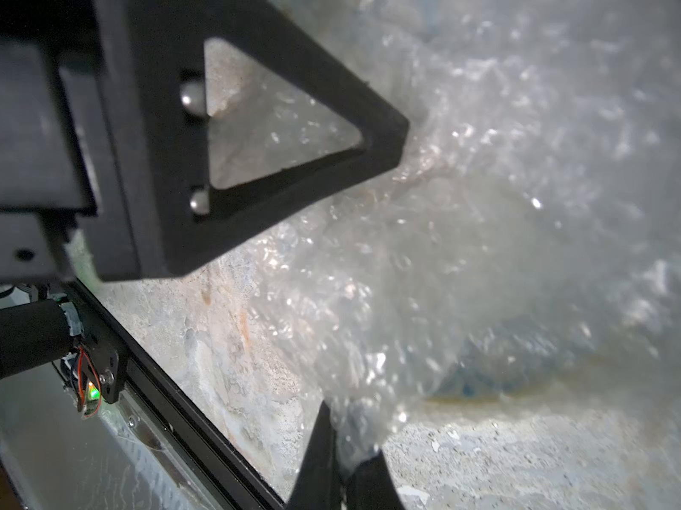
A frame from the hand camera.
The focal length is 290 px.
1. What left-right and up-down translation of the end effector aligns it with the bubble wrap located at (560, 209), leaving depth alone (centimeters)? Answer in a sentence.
Correction is 8.4 cm to the right and 5.3 cm up.
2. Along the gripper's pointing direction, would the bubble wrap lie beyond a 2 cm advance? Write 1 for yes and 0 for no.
1
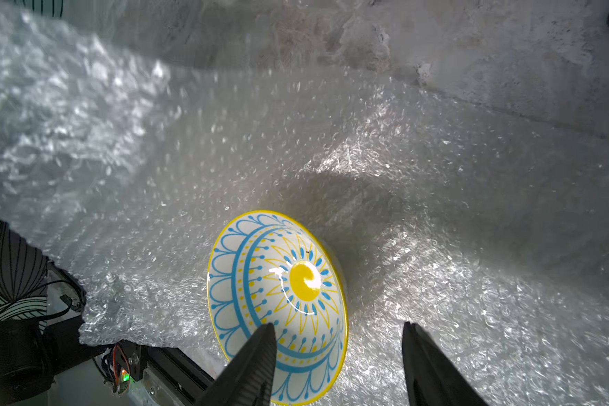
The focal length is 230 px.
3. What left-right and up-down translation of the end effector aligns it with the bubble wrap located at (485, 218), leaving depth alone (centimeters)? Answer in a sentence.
Correction is 9.7 cm to the right and 1.5 cm up.
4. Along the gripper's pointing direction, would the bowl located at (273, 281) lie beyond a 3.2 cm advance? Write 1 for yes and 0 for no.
1
